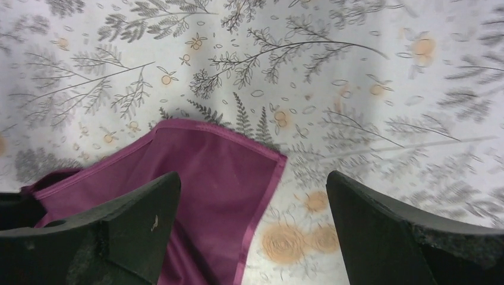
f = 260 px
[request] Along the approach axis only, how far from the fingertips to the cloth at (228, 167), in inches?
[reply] 2.1 in
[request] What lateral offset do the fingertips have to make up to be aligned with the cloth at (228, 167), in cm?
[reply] left by 2.3 cm
